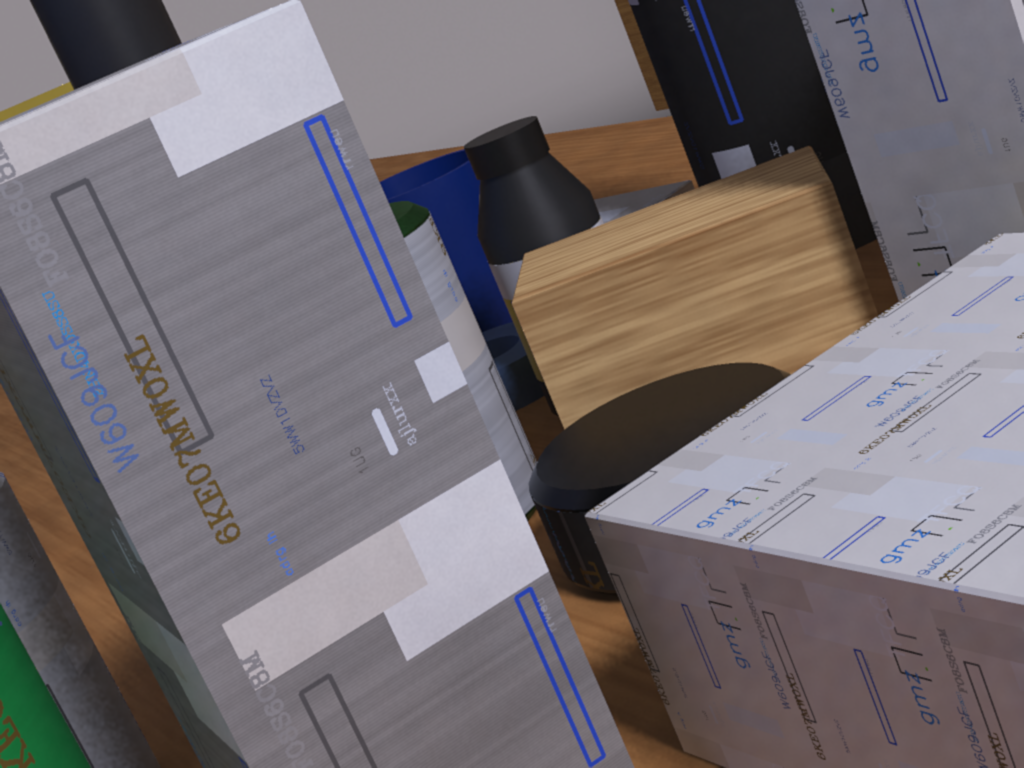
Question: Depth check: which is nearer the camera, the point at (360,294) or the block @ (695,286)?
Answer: the point at (360,294)

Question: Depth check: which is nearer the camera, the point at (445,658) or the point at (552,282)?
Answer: the point at (445,658)

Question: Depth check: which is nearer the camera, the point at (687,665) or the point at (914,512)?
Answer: the point at (914,512)

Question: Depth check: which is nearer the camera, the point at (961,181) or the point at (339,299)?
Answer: the point at (339,299)

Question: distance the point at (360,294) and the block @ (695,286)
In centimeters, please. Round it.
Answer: around 24 centimeters

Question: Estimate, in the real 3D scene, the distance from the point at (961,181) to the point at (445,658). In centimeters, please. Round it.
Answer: around 23 centimeters

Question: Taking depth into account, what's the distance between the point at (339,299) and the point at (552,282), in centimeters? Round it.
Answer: around 23 centimeters

